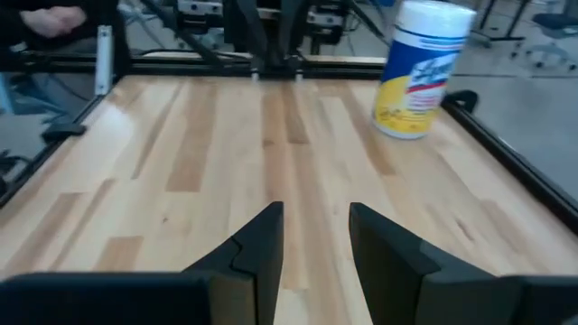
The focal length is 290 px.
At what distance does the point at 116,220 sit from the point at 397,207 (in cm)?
36.0

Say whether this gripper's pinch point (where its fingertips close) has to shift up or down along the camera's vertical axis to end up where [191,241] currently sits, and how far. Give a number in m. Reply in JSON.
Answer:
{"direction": "down", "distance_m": 0.070}

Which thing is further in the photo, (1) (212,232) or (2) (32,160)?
(2) (32,160)

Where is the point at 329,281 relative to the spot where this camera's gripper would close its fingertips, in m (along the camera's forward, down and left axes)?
(0.198, 0.104, -0.031)

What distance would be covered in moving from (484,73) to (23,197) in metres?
4.42

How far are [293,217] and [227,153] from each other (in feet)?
0.55

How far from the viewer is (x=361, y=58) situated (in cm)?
86.4

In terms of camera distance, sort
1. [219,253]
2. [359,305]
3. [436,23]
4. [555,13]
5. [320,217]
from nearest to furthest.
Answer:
[219,253]
[359,305]
[320,217]
[436,23]
[555,13]

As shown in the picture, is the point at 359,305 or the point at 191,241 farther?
the point at 191,241

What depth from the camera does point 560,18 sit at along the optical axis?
146.80 inches

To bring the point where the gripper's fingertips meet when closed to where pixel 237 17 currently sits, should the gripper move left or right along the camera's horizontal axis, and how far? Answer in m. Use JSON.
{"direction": "left", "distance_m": 0.059}

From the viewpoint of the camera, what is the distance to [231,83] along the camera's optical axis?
0.69 meters

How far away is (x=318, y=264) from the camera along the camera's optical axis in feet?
1.05

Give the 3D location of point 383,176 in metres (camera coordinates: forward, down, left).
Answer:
(0.450, 0.019, -0.145)

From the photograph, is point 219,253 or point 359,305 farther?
point 359,305

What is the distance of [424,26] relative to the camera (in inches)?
16.81

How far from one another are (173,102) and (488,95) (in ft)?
11.51

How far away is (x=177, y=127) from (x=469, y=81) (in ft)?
12.36

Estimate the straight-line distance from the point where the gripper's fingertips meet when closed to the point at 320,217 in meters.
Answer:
0.27

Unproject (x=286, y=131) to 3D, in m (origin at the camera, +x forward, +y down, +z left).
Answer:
(0.536, -0.060, 0.004)

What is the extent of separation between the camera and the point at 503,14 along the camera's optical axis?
14.972ft

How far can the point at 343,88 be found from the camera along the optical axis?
709mm

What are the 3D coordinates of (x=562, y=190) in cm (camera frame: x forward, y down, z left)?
(42.4, 3.7, -39.7)

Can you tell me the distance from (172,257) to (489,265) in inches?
14.02

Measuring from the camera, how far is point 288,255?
0.33 metres

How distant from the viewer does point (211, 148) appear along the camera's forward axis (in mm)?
482

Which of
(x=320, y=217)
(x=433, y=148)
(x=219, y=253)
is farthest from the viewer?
(x=433, y=148)
